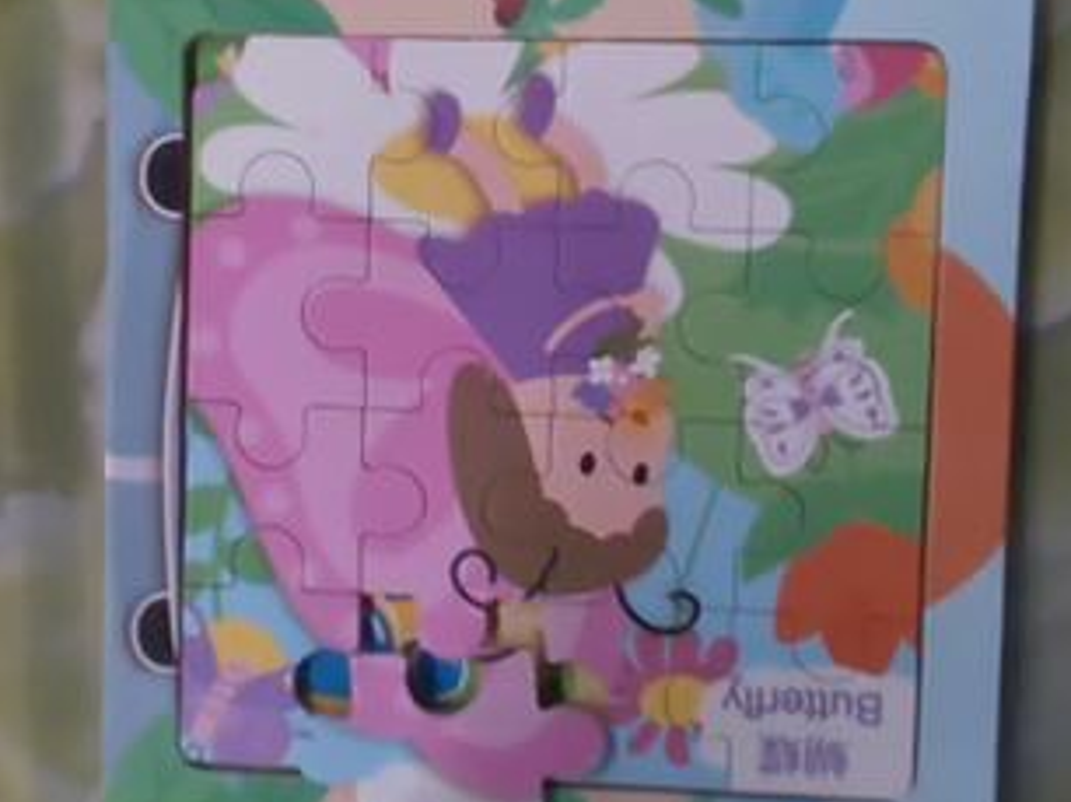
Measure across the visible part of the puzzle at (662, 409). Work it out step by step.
Actual span ≈ 13.6 cm
Edge pixels: (176, 409), (1006, 409)
Apparent span = 1006 − 176 = 830 px
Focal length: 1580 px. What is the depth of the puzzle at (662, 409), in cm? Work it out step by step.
Distance from the camera = focal length × actual span ÷ apparent span = 1580 × 13.6 ÷ 830 = 25.9 cm
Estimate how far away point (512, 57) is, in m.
0.256
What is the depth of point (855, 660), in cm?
26.0
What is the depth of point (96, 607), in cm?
27.3
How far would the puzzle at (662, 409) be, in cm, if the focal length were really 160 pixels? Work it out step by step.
Distance from the camera = focal length × actual span ÷ apparent span = 160 × 13.6 ÷ 830 = 2.6 cm
